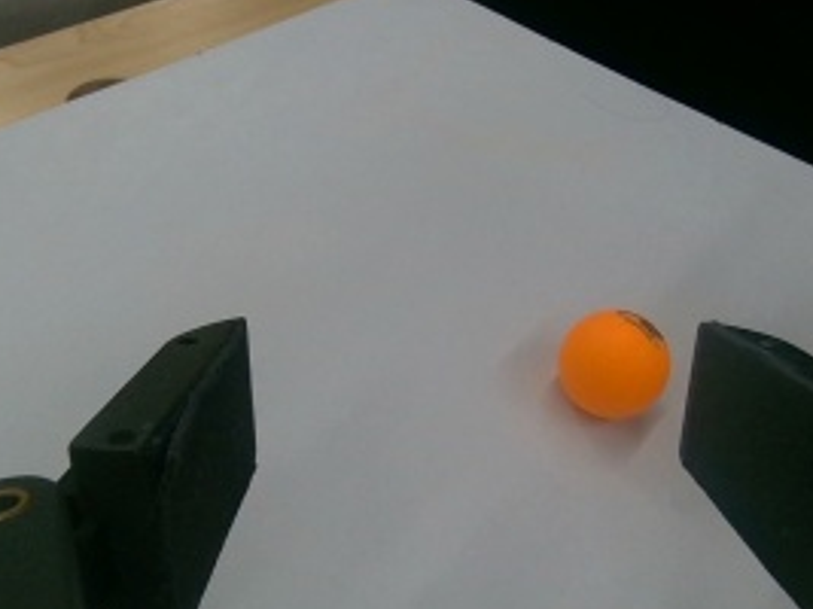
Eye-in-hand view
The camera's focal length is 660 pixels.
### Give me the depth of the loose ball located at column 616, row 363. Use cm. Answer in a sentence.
Measured from the camera, the loose ball located at column 616, row 363 is 23cm away.

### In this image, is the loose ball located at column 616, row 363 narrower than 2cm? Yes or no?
No

